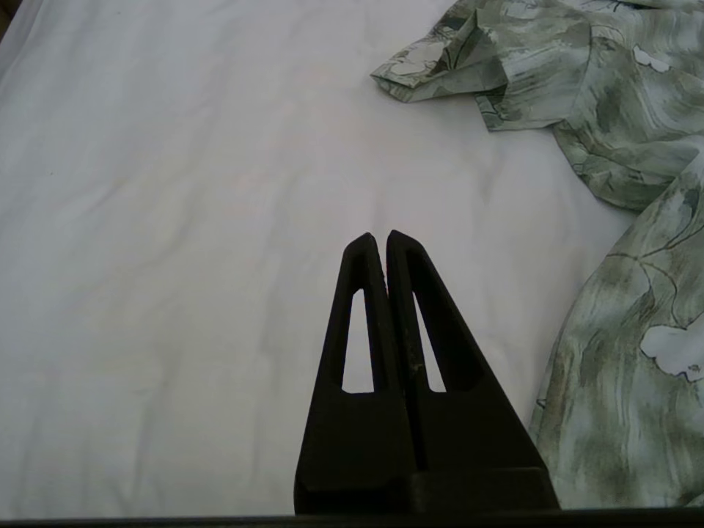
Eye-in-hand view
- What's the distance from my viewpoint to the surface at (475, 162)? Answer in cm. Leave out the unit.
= 32.9
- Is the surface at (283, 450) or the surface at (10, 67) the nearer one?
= surface at (283, 450)
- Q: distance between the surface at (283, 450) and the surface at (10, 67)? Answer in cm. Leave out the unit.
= 39.1
